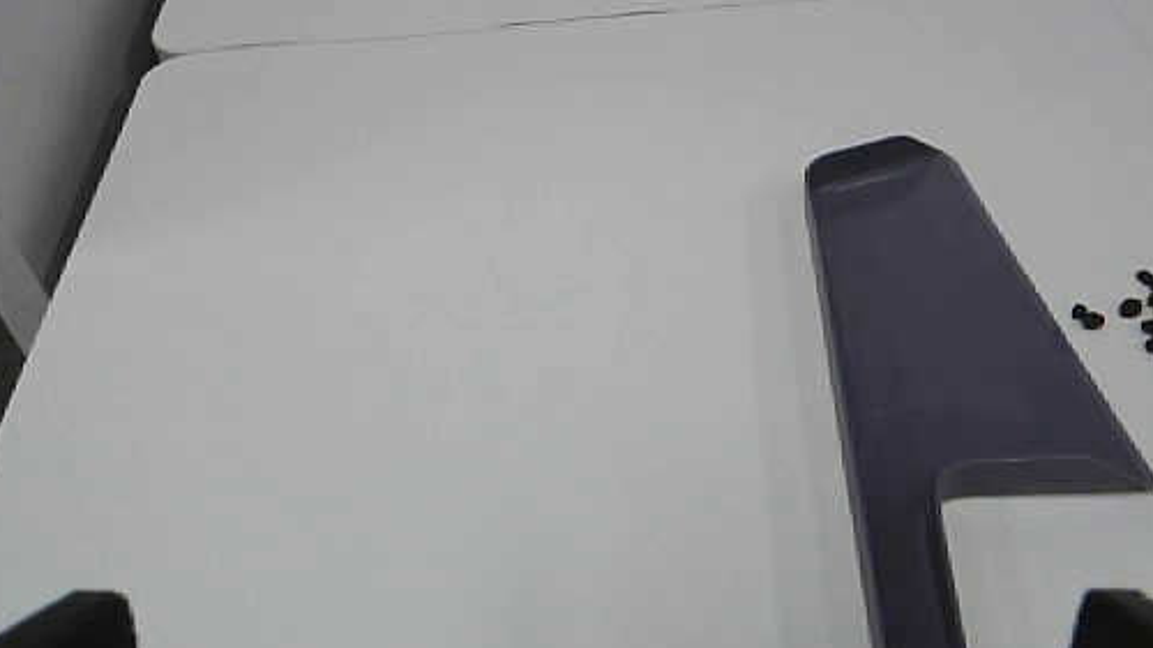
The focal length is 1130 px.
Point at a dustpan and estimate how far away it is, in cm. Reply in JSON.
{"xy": [935, 344], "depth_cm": 50.1}
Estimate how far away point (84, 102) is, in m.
0.700
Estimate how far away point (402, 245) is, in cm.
56.9
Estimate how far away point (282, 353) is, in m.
0.524
